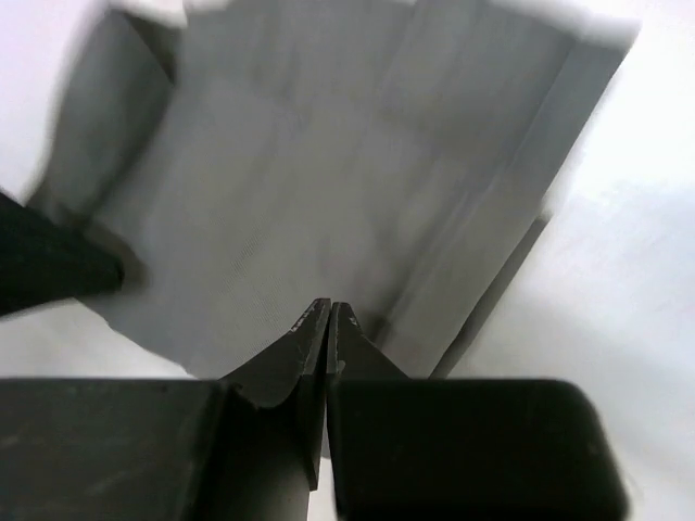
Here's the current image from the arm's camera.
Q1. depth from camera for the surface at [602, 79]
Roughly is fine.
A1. approximately 20 cm

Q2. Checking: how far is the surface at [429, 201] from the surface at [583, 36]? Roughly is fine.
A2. approximately 10 cm

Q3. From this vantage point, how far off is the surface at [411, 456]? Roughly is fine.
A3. approximately 3 cm

